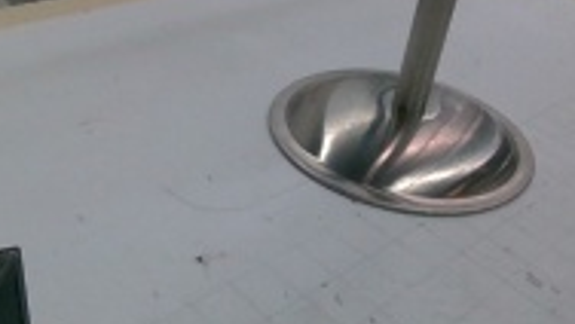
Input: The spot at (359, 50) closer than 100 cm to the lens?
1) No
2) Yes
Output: 2) Yes
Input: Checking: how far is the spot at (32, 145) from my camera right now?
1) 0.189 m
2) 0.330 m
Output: 2) 0.330 m
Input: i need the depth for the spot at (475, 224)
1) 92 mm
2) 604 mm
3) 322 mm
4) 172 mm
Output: 3) 322 mm
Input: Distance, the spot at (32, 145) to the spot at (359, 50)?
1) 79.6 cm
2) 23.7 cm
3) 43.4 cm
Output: 2) 23.7 cm
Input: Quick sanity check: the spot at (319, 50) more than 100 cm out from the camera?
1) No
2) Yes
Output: 1) No
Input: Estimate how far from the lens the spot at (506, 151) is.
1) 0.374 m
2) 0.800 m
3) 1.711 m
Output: 1) 0.374 m
